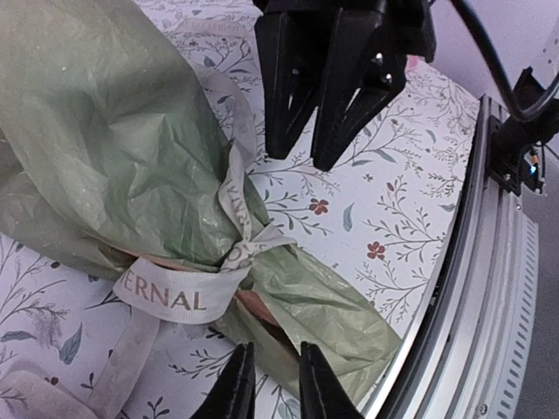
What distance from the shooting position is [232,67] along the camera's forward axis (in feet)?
1.155

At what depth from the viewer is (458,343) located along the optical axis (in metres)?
0.206

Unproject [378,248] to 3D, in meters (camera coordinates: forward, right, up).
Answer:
(0.244, 0.087, -0.037)

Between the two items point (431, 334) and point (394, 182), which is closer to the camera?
point (431, 334)

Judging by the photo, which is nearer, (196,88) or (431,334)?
(431,334)

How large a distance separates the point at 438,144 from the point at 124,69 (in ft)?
1.220

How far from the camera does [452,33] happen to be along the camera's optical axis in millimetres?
477

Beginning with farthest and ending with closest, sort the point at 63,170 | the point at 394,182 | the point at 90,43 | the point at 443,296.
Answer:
the point at 394,182, the point at 443,296, the point at 90,43, the point at 63,170

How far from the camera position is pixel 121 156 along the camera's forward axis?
17.0cm

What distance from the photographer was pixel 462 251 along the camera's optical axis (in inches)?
10.30

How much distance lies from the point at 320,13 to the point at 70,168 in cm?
15.6

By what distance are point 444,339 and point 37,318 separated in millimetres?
319

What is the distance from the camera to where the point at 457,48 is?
19.39 inches

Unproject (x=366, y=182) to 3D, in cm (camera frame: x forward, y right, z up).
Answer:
(28.3, 8.8, 2.2)

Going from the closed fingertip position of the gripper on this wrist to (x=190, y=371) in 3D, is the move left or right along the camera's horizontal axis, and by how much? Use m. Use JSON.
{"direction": "left", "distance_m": 0.055}

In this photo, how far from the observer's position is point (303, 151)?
11.41 inches

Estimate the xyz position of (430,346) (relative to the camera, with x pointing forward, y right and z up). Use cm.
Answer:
(20.2, 12.5, -11.5)

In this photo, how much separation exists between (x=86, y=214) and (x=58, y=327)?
98 millimetres

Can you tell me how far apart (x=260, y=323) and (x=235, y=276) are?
3.4 centimetres

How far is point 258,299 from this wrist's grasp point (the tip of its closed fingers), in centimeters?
6.0

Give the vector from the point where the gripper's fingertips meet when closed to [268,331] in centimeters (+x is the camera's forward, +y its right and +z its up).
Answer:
(6.1, -0.5, -1.8)

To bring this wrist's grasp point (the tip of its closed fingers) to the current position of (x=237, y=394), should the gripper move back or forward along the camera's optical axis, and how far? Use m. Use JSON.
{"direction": "back", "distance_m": 0.028}

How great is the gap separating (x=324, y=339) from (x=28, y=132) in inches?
8.10

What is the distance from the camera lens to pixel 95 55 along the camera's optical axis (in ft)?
0.573

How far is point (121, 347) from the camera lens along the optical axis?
16.3 cm

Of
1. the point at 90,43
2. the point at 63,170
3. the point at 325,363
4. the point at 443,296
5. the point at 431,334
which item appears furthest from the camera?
the point at 443,296

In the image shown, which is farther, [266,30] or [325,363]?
[266,30]
